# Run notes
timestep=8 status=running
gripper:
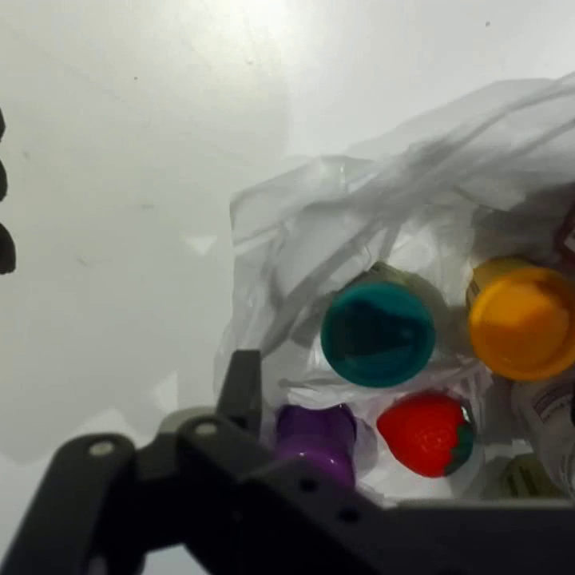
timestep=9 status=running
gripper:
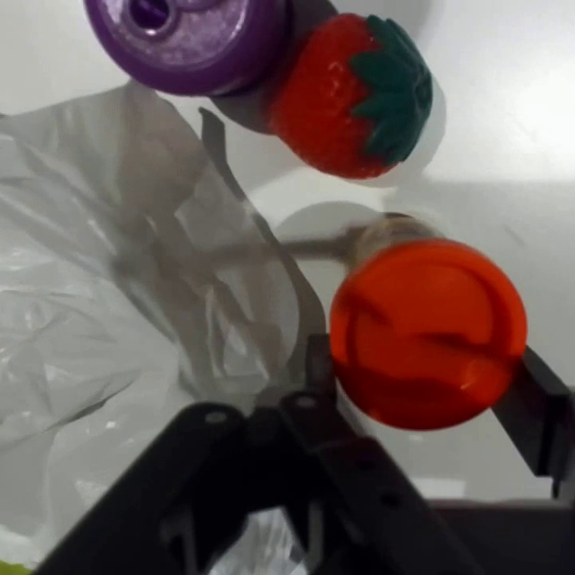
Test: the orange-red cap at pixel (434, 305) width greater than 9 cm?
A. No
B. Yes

A.

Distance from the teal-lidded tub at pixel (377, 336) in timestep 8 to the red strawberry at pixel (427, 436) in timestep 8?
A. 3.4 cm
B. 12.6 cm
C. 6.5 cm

C.

